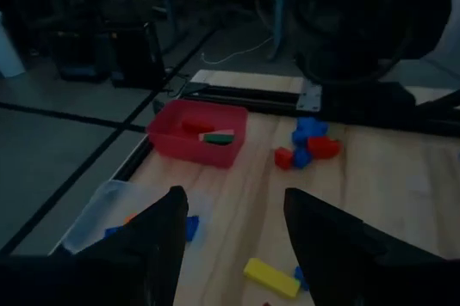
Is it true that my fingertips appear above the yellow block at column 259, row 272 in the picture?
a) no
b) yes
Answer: b) yes
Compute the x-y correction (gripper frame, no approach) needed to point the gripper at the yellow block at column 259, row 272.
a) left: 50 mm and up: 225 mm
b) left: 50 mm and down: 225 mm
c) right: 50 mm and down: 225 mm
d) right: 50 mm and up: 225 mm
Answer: c) right: 50 mm and down: 225 mm
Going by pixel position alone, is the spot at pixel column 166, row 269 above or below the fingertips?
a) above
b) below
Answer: b) below
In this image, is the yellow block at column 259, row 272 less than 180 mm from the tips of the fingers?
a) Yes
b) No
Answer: b) No
